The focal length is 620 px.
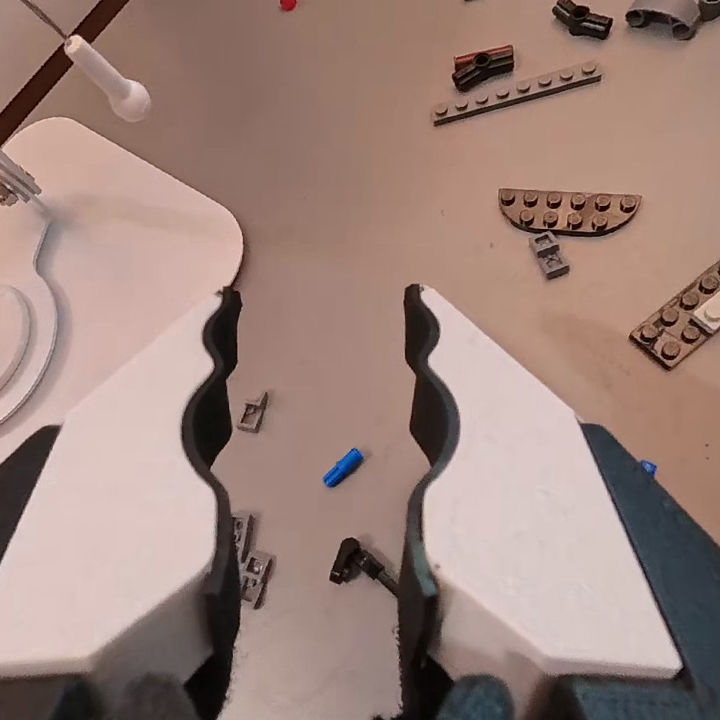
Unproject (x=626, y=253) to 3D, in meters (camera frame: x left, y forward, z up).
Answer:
(-0.090, 0.216, 0.036)

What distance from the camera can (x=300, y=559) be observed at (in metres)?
0.204

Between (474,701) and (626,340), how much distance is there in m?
0.169

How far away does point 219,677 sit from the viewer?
0.631ft

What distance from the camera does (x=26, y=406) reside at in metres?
0.249

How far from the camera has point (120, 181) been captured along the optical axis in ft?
0.926

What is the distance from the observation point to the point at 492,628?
66 millimetres

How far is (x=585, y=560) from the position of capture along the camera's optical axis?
7.4cm

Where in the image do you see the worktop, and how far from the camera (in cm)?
(384,116), 26.3 cm

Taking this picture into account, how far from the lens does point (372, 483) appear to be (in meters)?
0.207

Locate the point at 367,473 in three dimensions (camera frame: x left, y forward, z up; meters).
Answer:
(-0.002, 0.209, -0.039)

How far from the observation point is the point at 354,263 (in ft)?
0.789

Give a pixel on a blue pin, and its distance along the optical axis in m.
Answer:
(342,467), 0.206 m
